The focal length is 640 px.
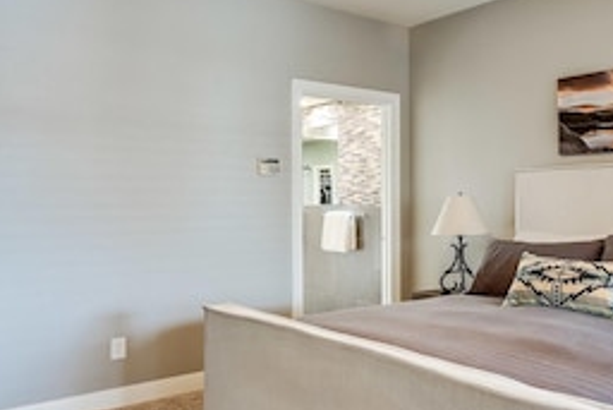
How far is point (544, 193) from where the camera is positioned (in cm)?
372

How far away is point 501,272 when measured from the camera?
10.6 feet

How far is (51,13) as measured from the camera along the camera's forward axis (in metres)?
3.83

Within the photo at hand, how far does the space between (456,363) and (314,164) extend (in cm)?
489

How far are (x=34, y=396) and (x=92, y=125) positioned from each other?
144 cm

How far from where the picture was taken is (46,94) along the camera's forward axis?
3.82 m

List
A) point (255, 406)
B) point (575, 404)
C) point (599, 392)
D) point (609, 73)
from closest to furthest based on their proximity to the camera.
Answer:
point (575, 404), point (599, 392), point (255, 406), point (609, 73)

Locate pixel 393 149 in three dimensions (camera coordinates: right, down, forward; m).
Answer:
(0.71, -0.42, 4.96)

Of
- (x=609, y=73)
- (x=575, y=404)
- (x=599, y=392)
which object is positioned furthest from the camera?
(x=609, y=73)

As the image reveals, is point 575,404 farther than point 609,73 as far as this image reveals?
No

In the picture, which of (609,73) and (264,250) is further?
(264,250)

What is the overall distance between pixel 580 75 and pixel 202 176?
7.79 feet

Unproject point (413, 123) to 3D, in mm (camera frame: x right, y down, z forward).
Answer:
(865, -636, 4998)

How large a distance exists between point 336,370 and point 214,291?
2365mm

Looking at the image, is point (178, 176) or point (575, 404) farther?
point (178, 176)

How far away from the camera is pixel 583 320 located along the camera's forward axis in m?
2.35

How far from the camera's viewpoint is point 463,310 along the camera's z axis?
8.96 ft

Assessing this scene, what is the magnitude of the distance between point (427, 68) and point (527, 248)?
6.76 ft

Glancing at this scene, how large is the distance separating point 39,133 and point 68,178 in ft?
0.86

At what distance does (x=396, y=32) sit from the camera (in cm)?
496

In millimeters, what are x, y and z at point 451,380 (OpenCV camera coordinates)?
(355, 423, 1510)

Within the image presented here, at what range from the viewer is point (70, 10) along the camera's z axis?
387 cm

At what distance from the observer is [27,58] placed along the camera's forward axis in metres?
3.78
